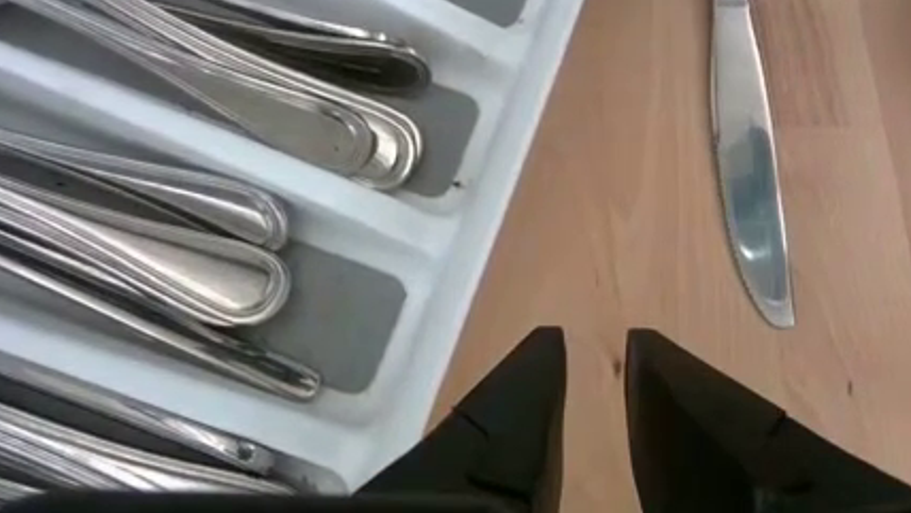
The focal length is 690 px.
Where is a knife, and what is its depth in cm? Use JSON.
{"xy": [743, 126], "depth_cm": 21.8}
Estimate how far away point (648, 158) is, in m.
0.215
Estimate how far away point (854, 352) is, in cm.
20.7
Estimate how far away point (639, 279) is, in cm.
20.6
